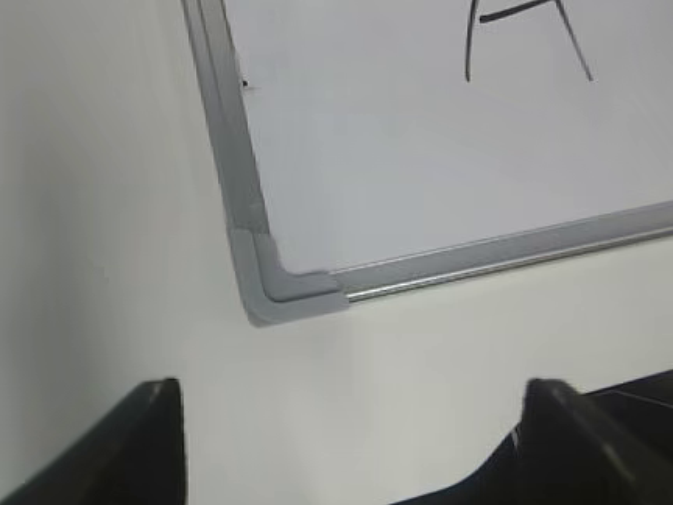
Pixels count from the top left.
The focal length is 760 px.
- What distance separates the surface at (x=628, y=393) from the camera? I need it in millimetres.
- Approximately 364 millimetres.
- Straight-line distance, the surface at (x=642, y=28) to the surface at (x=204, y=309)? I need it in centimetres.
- Approximately 25.3 centimetres.
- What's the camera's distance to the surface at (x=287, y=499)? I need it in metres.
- Approximately 0.344 metres.
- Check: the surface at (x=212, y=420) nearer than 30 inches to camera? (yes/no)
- Yes.
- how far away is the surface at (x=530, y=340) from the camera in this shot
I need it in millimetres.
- Approximately 362 millimetres.
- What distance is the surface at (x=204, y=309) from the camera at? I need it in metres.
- Approximately 0.351 metres.
